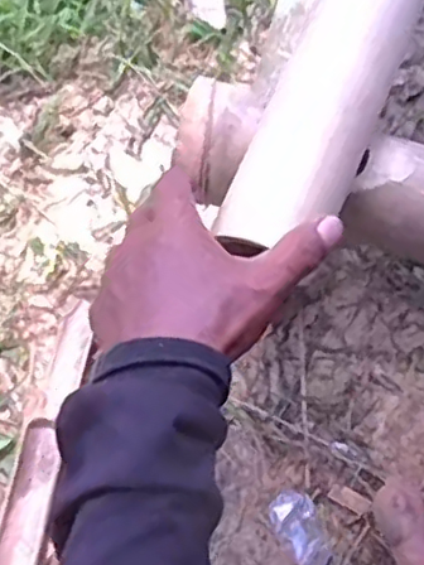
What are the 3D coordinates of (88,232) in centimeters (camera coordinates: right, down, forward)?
(-10.6, -4.3, 67.9)

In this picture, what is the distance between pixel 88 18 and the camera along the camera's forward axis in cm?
73.2

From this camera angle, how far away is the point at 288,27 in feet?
2.059

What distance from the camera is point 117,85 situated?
722 mm

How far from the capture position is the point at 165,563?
0.308 metres

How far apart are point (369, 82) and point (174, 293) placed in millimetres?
198

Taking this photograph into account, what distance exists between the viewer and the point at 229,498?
0.624m

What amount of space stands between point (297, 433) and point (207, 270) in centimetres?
26.7

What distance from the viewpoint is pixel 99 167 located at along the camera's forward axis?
68.9cm

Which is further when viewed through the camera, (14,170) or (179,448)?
(14,170)

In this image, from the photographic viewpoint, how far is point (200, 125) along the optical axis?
1.715 ft

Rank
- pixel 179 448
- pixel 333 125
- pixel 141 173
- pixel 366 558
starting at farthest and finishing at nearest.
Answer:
pixel 141 173 > pixel 366 558 > pixel 333 125 > pixel 179 448

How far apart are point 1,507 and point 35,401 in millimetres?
93

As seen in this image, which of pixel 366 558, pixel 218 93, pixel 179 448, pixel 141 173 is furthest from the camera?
pixel 141 173

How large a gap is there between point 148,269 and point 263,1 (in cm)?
40.0

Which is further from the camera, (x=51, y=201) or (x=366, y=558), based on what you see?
(x=51, y=201)

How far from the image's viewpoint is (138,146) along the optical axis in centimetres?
69.9

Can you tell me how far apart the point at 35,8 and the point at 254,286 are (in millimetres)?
453

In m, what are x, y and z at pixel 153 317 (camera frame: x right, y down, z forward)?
(-0.030, 0.018, 0.395)

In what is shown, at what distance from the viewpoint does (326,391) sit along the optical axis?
62.8 cm

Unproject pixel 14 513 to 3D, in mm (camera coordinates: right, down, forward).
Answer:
(-160, 189, 627)

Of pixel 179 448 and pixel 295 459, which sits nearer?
pixel 179 448

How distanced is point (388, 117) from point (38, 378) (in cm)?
38.0
